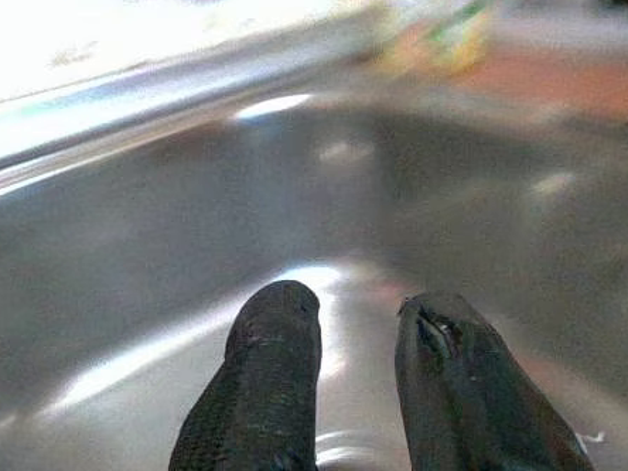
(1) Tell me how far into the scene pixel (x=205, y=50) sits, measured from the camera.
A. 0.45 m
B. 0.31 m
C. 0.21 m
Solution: A. 0.45 m
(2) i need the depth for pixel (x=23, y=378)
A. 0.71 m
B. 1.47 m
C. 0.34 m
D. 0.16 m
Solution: C. 0.34 m
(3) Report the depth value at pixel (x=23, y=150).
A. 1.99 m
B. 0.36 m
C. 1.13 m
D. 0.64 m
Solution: B. 0.36 m
